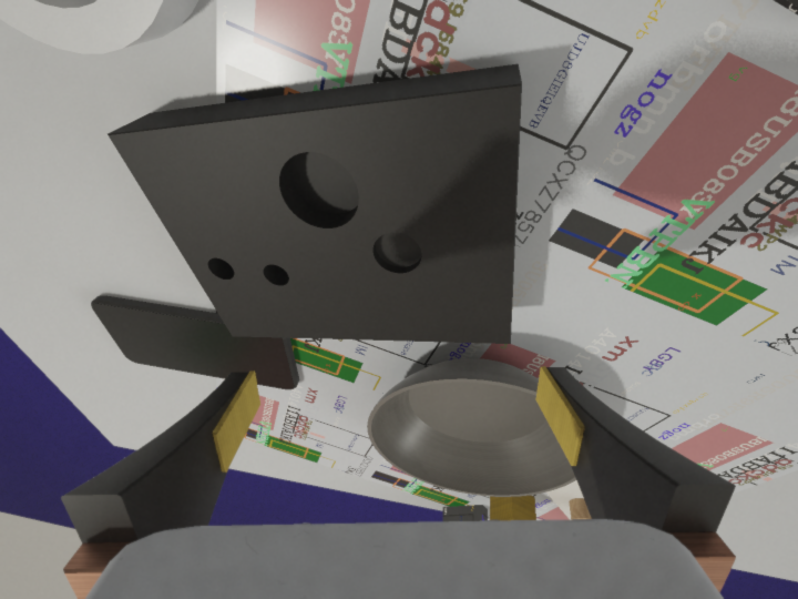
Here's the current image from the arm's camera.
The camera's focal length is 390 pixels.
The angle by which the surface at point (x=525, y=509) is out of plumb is 0 degrees.
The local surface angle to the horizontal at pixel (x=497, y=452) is 49 degrees.
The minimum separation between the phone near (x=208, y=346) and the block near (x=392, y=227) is 0.01m.
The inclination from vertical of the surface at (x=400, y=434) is 36 degrees.
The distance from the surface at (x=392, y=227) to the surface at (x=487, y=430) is 0.20m.
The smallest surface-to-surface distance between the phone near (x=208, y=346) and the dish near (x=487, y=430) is 0.07m.
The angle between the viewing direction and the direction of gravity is 43 degrees.
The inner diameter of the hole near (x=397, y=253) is 0.02m.
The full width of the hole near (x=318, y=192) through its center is 0.03m.
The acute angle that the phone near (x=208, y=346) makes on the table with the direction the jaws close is 2 degrees.
